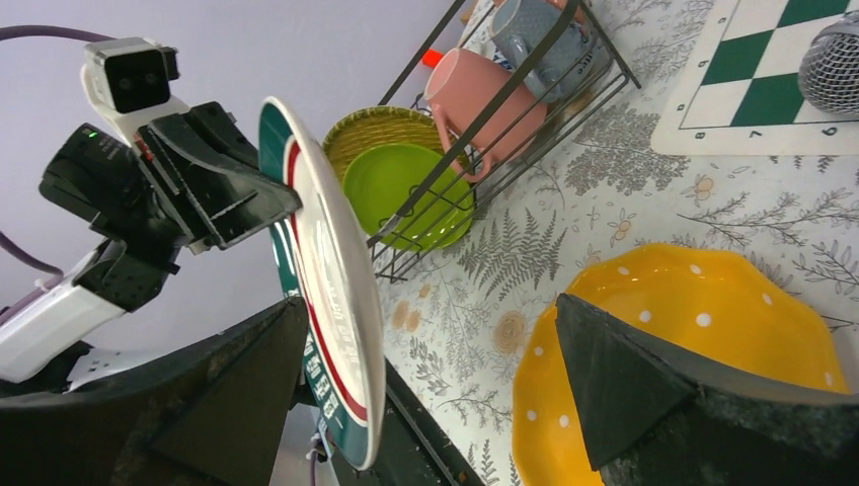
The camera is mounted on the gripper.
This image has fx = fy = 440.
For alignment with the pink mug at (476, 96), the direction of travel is right.
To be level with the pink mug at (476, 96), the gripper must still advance 287 mm.
